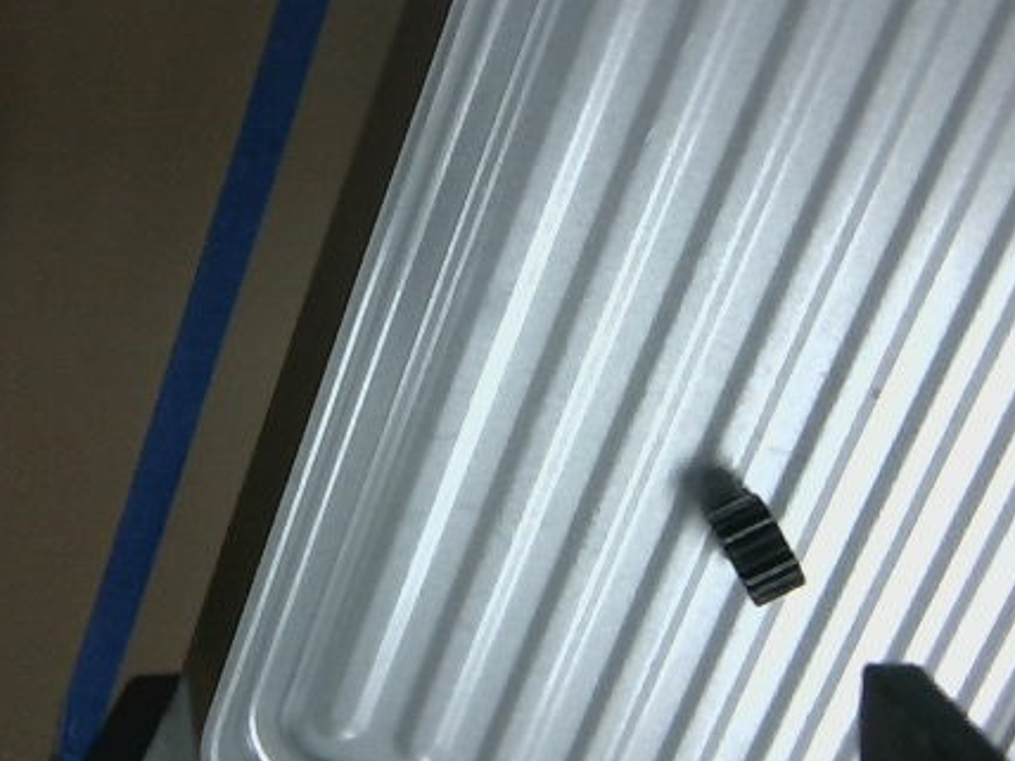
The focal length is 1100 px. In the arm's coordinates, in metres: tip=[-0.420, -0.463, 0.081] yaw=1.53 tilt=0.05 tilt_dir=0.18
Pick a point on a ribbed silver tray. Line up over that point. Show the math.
Ribbed silver tray: pixel (622, 205)
Going straight down, the gripper lands at: (486, 498)
Offset right in the image ≈ 0.028 m
Offset up in the image ≈ 0.064 m
Image right, in the arm's axes = (cos(yaw), sin(yaw)) = (cos(1.53), sin(1.53)) = (0.041, 0.999)
Image up, in the arm's axes = (-sin(yaw), cos(yaw)) = (-0.999, 0.041)
Move = offset right * image right + offset up * image up = 0.028 * (0.041, 0.999) + 0.064 * (-0.999, 0.041) = (-0.063, 0.031) m
New position = tip + move = (-0.420, -0.463) + (-0.063, 0.031) = (-0.483, -0.432) m
Distance to move = sqrt((-0.063)^2 + 0.031^2) = 0.070 m
Lined up before moving (within 0.02 m)? 0.070 >= 0.02, so no
